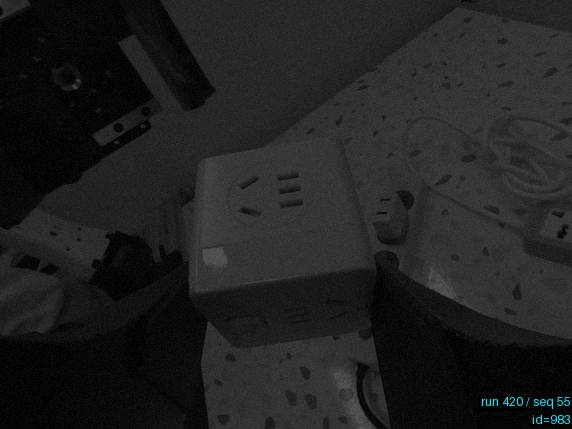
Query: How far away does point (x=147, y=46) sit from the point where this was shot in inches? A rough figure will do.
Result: 7 inches.
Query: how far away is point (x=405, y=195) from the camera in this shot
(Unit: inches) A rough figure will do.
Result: 18 inches.
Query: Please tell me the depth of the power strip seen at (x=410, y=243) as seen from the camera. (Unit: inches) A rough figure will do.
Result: 16 inches.
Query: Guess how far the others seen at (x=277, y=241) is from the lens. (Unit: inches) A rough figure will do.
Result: 4 inches.
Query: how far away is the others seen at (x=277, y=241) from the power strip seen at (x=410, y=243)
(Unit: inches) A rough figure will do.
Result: 13 inches.
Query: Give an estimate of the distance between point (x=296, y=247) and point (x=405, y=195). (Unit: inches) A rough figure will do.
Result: 15 inches.
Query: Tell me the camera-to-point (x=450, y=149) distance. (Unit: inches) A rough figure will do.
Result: 19 inches.
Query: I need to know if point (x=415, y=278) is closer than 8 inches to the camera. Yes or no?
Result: No.
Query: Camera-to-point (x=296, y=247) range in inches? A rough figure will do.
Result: 4 inches.
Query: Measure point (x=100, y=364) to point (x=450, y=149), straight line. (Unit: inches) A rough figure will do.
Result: 20 inches.
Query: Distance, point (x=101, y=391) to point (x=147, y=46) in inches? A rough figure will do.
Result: 6 inches.
